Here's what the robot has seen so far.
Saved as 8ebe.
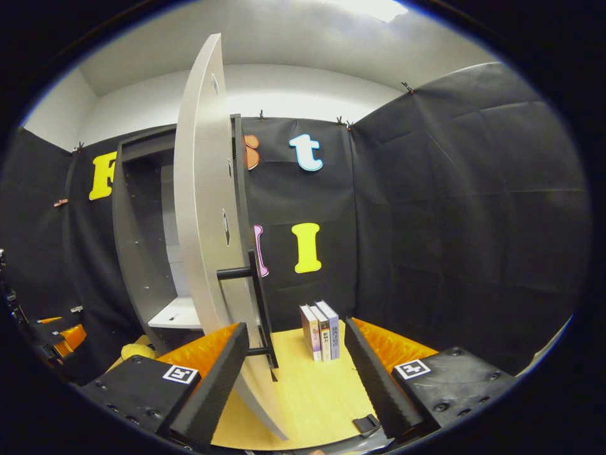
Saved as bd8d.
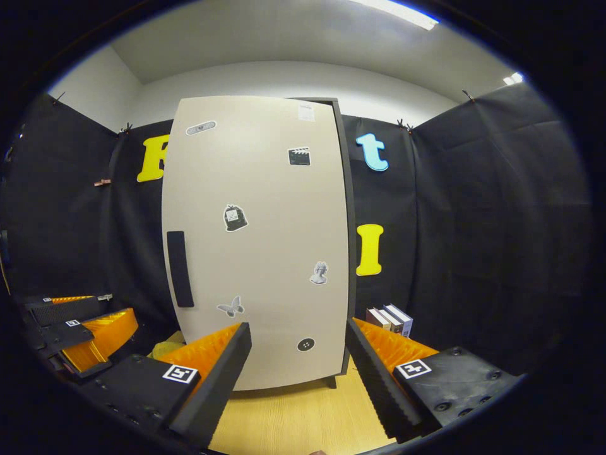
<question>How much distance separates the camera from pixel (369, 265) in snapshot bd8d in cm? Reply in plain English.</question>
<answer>The distance from the camera to pixel (369, 265) in snapshot bd8d comes out to 102.3 centimeters.</answer>
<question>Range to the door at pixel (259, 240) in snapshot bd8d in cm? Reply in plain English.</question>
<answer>The door at pixel (259, 240) in snapshot bd8d sits 32.3 centimeters from the camera.</answer>
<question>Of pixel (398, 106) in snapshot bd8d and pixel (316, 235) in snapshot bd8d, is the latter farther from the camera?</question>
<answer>no</answer>
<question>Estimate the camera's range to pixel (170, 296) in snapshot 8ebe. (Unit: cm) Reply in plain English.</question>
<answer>In camera coordinates, pixel (170, 296) in snapshot 8ebe has a depth of 59.4 centimeters.</answer>
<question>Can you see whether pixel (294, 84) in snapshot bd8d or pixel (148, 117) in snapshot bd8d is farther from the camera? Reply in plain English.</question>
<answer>As for pixel (294, 84) in snapshot bd8d and pixel (148, 117) in snapshot bd8d, the farther away is pixel (294, 84) in snapshot bd8d.</answer>
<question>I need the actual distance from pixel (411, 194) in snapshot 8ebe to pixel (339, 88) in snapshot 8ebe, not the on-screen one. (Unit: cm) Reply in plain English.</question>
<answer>A straight line from pixel (411, 194) in snapshot 8ebe to pixel (339, 88) in snapshot 8ebe would be 126.1 centimeters long.</answer>
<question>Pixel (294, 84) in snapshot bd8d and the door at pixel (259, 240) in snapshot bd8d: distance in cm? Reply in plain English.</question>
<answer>Pixel (294, 84) in snapshot bd8d and the door at pixel (259, 240) in snapshot bd8d are 133.4 centimeters apart.</answer>
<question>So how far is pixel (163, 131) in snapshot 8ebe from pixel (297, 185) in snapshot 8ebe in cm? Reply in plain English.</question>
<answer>The segment joining pixel (163, 131) in snapshot 8ebe and pixel (297, 185) in snapshot 8ebe has a length of 77.2 centimeters.</answer>
